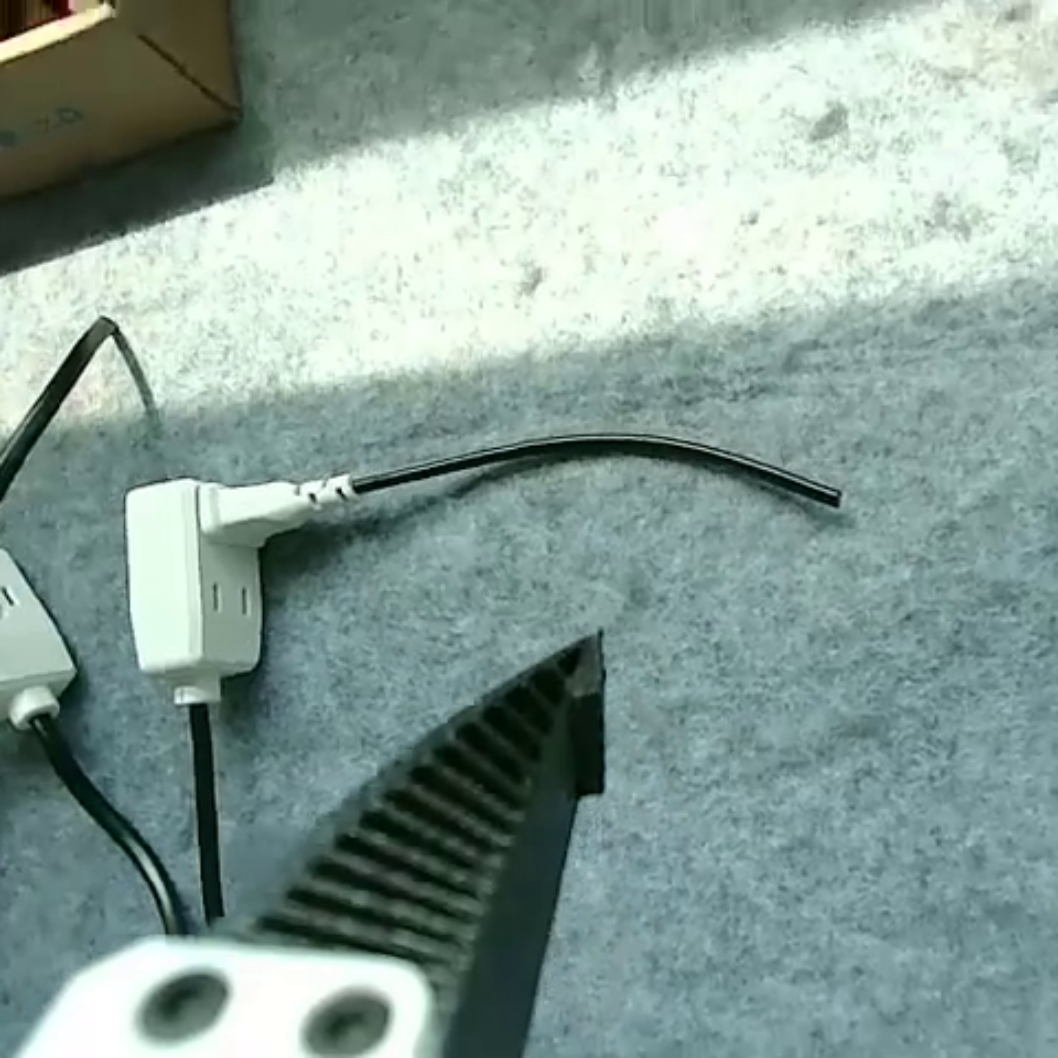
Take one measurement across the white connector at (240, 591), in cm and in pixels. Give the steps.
True size ≈ 4.8 cm
Opposite edges: (239, 487), (242, 670)
Size in the image = √((242 − 239)² + (670 − 487)²) = 183 px
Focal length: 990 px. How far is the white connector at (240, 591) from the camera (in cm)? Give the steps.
Depth = focal length × true size / size in the image = 990 × 4.8 / 183 = 26.0 cm
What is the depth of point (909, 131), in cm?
24.7
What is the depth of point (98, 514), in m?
0.29
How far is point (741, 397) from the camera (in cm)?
24.9
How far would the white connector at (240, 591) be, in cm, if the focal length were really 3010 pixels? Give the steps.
Depth = focal length × true size / size in the image = 3010 × 4.8 / 183 = 79.0 cm
